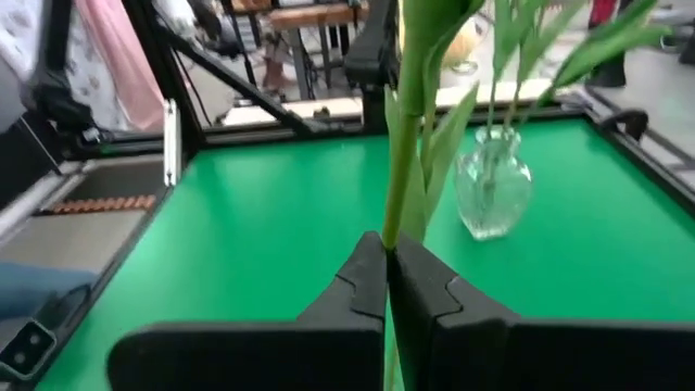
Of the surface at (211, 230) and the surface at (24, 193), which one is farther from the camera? surface at (24, 193)
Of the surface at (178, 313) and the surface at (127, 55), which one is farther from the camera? surface at (127, 55)
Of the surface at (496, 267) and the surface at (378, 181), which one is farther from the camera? surface at (378, 181)
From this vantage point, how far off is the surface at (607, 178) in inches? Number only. 19.7
